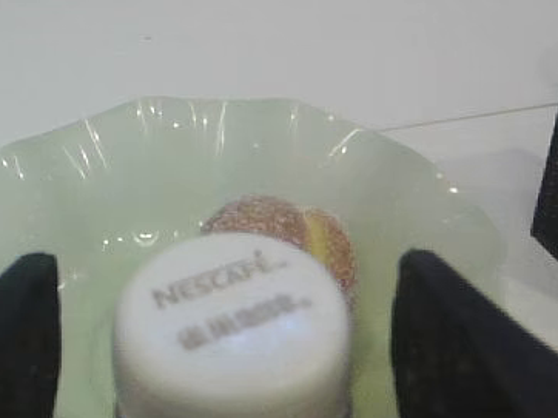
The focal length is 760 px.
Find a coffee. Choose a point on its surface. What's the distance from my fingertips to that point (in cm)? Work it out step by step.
Where the fingertips would meet: pixel (228, 305), depth ~ 12.0 cm
Coffee: pixel (231, 364), depth ~ 9.0 cm
Forward = object depth - fingertip depth = 9.0 - 12.0 = -3.0 cm
Right of the fingertips ~ 0.0 cm
Down from the fingertips ~ -0.1 cm
Distance = sqrt(forward**2 + right**2 + down**2) = sqrt((-3.0)**2 + 0.0**2 + (-0.1)**2) = 3.0 cm
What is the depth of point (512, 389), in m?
0.08
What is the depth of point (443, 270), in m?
0.11
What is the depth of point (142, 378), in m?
0.09
